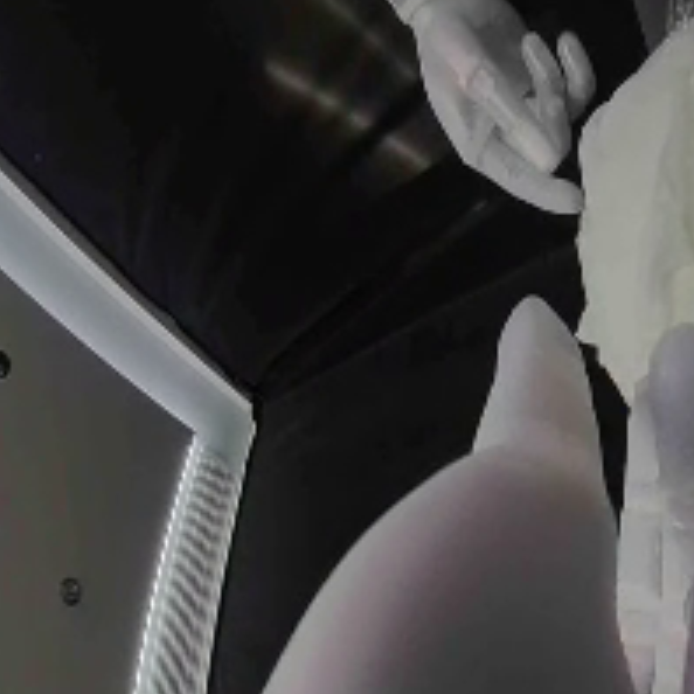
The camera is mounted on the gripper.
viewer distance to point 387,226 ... 1.51 m.
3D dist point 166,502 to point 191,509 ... 0.10 m.
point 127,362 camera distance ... 1.68 m.
